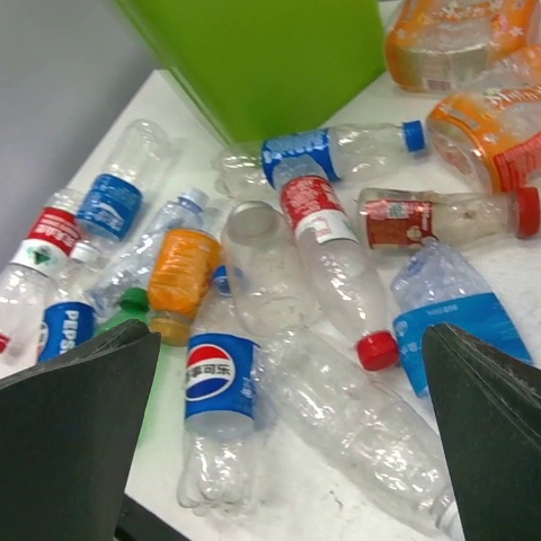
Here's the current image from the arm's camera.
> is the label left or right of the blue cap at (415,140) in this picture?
left
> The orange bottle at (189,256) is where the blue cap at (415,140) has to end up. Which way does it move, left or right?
left
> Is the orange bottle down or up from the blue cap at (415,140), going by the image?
down
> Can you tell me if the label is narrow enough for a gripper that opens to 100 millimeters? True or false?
true
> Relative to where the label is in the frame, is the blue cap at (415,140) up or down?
up
